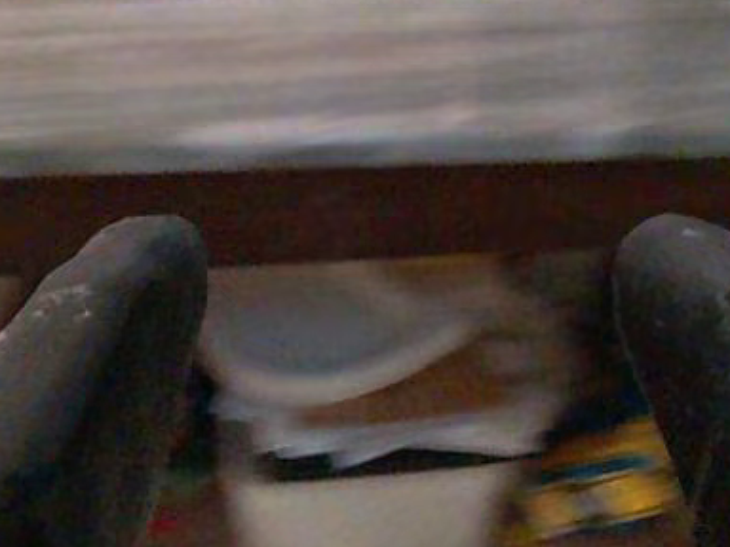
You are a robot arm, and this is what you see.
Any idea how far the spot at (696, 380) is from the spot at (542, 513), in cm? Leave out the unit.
89.2
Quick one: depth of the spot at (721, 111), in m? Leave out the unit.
0.379
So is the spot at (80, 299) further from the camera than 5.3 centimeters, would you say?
yep
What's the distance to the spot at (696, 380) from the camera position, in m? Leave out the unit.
0.079
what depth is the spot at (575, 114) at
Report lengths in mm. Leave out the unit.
368
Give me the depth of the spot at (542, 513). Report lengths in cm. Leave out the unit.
91.3
